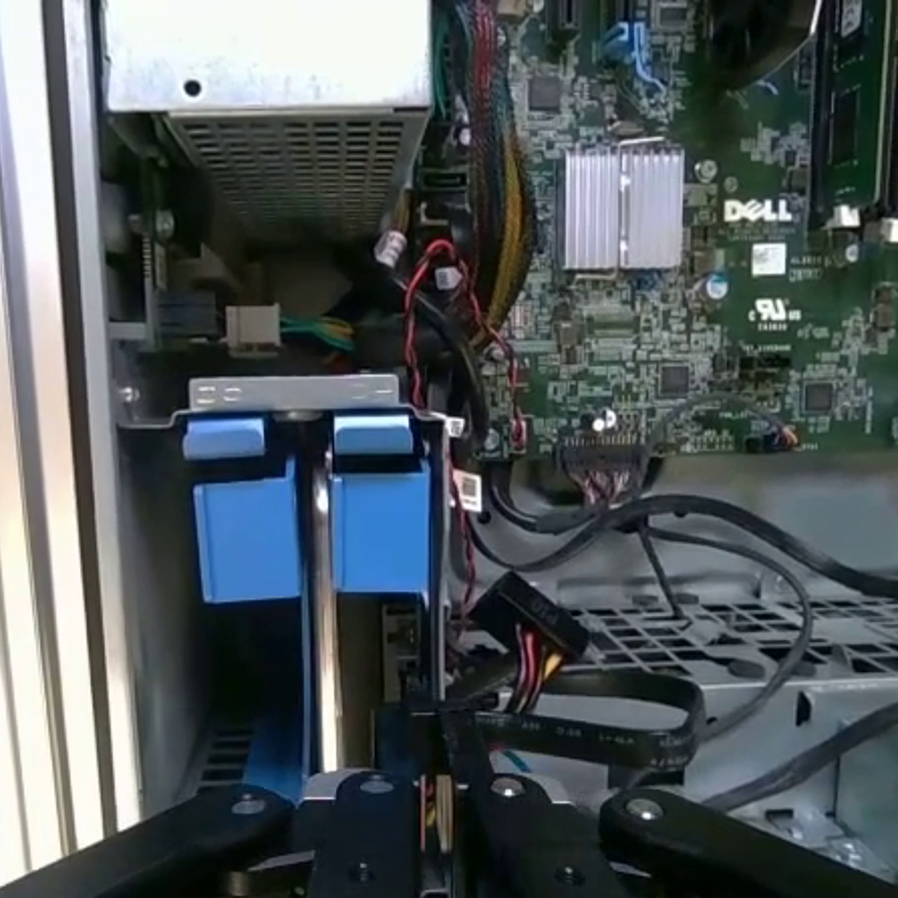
> Let me know the depth of the green motherboard. In cm, please. Reply in plain English.
Maybe 30.3 centimeters.
> Let me know the depth of the disk. In cm, please. Reply in plain English.
Maybe 17.3 centimeters.
> Let me know the depth of the small finned silver heat sink. In cm, please. Reply in plain English.
Maybe 29.3 centimeters.
> Give me the width of the small finned silver heat sink, please. In cm, please. Reply in plain English.
About 4.6 centimeters.
